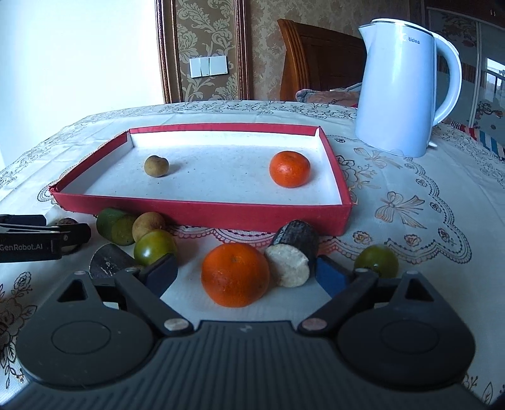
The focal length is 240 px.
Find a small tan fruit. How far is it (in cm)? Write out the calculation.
Pixel: (156, 166)
Opposite edges: (153, 177), (159, 156)
Size in the image = sqrt((159 - 153)**2 + (177 - 156)**2) = 22 px
True size ~ 2.6 cm
Depth = focal length * true size / size in the image = 240 * 2.6 / 22 = 28.4 cm
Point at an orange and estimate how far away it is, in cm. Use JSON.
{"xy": [290, 168], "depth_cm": 23.3}
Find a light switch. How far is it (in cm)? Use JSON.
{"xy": [205, 66], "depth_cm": 89.7}
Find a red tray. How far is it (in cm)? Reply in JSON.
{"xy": [202, 213], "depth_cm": 19.0}
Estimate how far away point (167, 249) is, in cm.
15.4
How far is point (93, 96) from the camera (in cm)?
77.6
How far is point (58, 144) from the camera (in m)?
0.467
